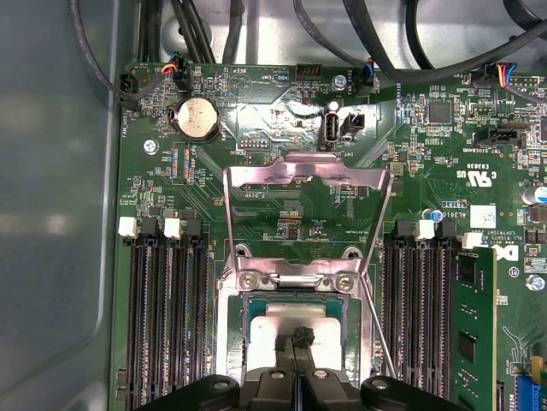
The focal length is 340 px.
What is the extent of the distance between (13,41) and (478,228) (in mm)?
208

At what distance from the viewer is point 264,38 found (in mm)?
190

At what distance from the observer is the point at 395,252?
168 mm

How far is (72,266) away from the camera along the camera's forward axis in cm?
13.9

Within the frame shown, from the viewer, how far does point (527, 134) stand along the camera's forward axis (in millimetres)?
174

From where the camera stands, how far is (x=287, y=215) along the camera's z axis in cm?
17.2

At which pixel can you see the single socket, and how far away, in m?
(295, 281), 0.165 m

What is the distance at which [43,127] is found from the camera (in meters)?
0.119

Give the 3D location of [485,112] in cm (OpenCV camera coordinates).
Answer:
(11.1, -5.1, 17.4)

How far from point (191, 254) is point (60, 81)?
91mm

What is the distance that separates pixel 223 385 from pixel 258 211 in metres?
0.090

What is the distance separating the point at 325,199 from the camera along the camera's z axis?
17.2 centimetres

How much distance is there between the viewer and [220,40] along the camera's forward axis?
19.2 centimetres

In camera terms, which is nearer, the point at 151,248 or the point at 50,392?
the point at 50,392

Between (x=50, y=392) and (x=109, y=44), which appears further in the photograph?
(x=109, y=44)

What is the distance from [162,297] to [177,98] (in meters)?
0.101

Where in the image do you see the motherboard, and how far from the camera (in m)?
[256, 119], 0.174 m

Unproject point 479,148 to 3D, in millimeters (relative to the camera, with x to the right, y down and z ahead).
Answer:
(107, -32, 173)
